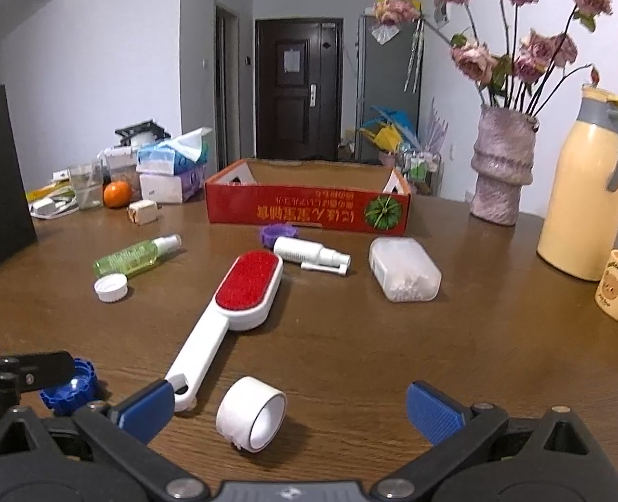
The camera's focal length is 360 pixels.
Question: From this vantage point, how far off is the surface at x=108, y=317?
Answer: Around 13.5 inches.

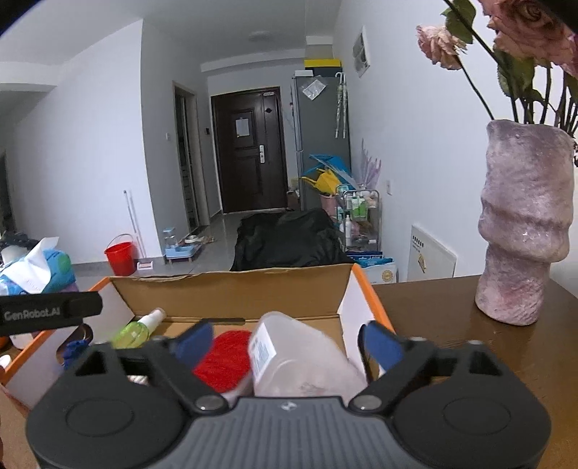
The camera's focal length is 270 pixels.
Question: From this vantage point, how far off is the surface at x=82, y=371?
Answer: Around 2.4 inches.

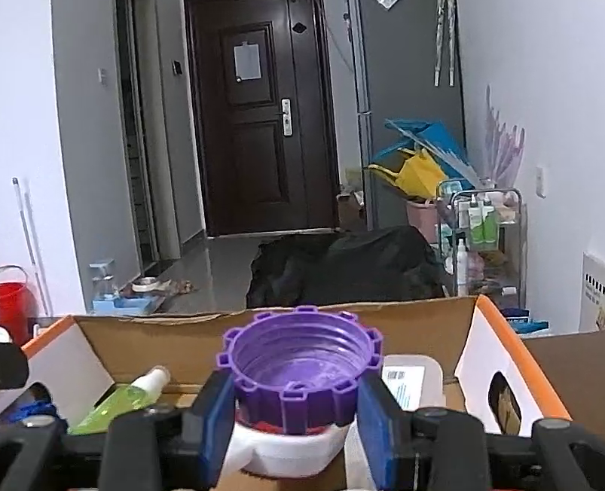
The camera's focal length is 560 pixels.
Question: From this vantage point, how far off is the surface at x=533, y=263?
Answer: Around 70.5 inches.

